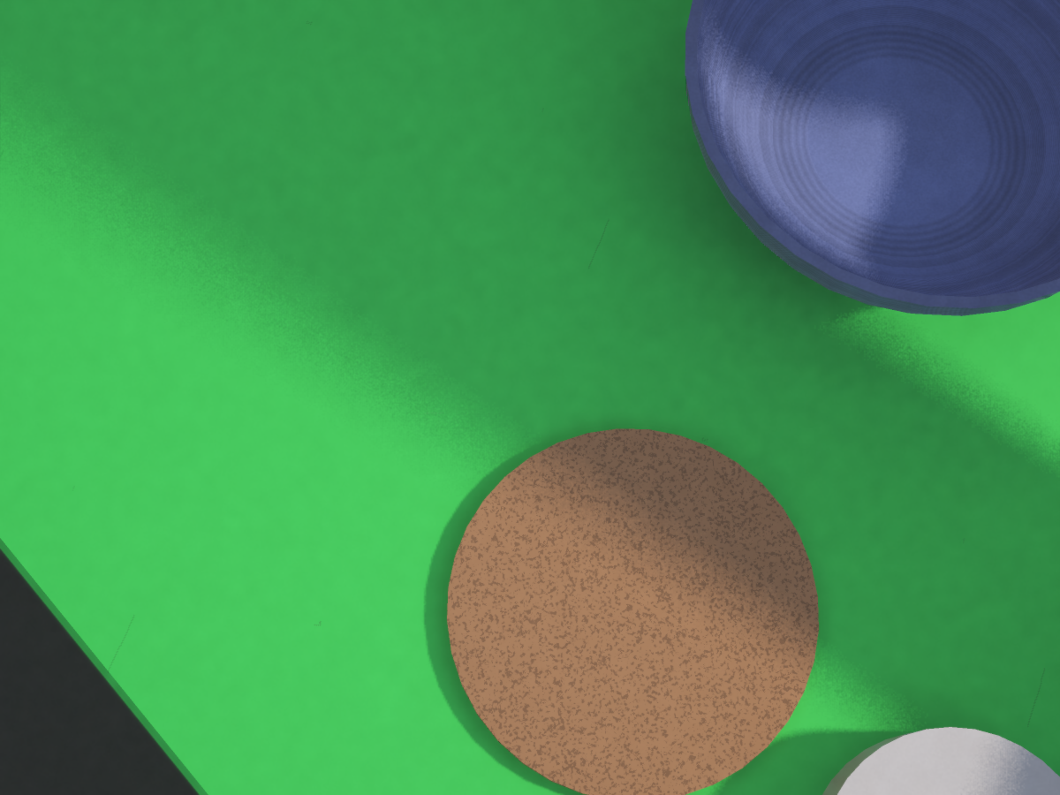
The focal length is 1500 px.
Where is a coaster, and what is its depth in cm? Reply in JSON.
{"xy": [632, 614], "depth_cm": 39.6}
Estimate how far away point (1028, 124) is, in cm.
43.5
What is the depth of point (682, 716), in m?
0.389
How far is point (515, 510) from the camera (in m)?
0.403
